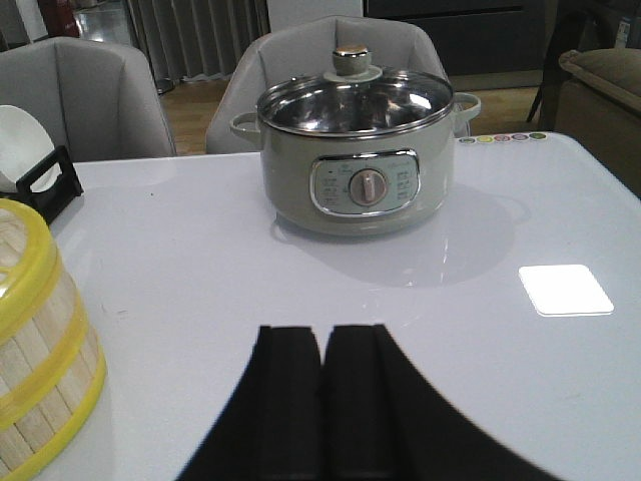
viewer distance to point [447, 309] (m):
0.48
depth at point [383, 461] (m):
0.08
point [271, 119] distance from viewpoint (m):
0.58
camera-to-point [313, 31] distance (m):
0.93
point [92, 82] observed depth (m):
0.93
